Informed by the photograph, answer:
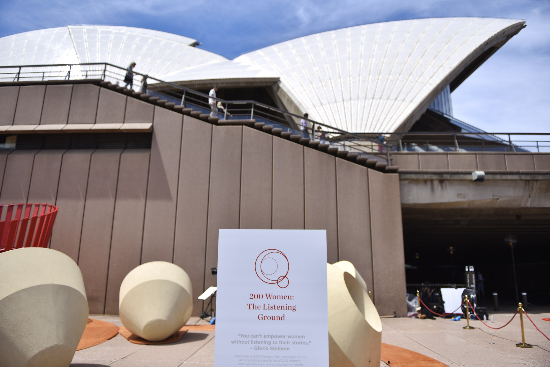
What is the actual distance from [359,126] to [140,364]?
62.7ft

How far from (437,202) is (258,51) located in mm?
20609

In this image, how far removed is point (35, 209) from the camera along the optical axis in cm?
1138

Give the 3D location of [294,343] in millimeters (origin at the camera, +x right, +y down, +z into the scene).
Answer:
(184, 1490, 3301)

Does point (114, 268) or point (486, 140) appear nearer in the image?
point (114, 268)

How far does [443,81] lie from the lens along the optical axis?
21875 mm

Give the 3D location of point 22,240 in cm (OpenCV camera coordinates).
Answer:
(-488, 110, 682)

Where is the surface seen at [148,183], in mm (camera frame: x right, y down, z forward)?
(-4397, 6, 12273)

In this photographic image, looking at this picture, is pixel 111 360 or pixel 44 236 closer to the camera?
pixel 111 360

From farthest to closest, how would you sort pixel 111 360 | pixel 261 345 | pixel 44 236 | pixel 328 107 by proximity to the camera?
pixel 328 107, pixel 44 236, pixel 111 360, pixel 261 345

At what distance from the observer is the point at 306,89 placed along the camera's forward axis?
78.1ft

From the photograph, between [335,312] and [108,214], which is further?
[108,214]

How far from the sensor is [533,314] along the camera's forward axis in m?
12.9

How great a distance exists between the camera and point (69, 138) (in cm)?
1317

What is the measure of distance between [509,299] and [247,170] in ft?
58.5

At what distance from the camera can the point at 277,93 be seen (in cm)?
2505

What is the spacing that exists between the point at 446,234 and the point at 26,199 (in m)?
19.1

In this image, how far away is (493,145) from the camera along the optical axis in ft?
45.8

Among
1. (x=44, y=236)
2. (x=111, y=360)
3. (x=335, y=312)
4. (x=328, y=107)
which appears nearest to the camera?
(x=335, y=312)

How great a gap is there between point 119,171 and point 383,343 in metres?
9.96

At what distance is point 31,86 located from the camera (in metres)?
13.5

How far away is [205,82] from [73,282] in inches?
885

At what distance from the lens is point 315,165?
12.3 metres
